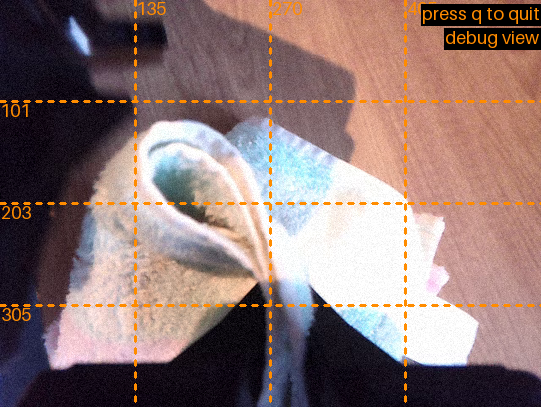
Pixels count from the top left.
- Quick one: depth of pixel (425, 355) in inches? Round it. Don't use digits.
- Seven inches
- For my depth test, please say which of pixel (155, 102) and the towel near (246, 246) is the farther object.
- Pixel (155, 102)
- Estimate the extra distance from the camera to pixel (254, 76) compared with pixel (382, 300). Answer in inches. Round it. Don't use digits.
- One inch
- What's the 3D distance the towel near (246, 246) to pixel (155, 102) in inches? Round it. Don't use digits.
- Four inches
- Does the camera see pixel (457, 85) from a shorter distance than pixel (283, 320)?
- No
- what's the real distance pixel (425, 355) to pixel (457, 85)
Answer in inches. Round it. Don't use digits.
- Six inches
